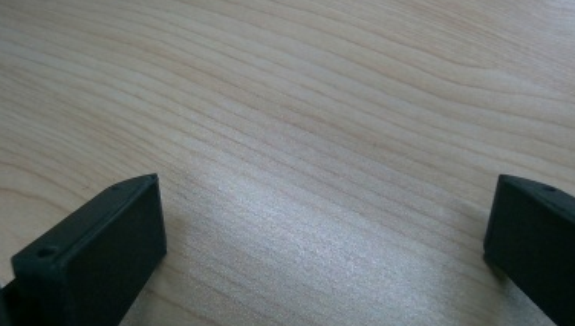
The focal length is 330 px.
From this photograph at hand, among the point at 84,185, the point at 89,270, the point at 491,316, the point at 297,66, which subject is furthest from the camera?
the point at 297,66

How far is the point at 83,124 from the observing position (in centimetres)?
12.0

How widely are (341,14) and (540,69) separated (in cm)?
8.1

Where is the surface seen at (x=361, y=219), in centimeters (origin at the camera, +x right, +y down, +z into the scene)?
(2.3, 1.7, 10.2)

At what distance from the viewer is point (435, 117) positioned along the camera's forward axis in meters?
0.12

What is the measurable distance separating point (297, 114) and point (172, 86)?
0.05 metres

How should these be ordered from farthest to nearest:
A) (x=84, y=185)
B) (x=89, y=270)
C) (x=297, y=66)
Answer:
(x=297, y=66) → (x=84, y=185) → (x=89, y=270)

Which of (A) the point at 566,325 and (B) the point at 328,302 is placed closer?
(A) the point at 566,325

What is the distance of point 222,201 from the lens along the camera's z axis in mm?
106

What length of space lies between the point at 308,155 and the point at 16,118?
0.11 meters

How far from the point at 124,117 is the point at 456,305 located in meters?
0.12

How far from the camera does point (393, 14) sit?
141 millimetres

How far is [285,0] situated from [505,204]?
4.69 inches

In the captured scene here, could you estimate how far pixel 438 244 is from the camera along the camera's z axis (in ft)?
0.32

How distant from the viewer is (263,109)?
0.12 metres

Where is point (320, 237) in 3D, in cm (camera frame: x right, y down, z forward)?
(1.0, 2.3, 10.0)

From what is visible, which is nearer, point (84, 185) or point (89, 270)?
point (89, 270)

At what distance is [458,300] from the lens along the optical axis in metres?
0.09

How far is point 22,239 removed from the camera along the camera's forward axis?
103 millimetres

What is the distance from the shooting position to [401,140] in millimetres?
114

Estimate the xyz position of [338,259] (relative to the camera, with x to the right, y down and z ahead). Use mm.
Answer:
(15, 28, 97)

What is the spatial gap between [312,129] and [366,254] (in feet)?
0.15

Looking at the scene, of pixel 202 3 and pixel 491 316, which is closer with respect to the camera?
pixel 491 316
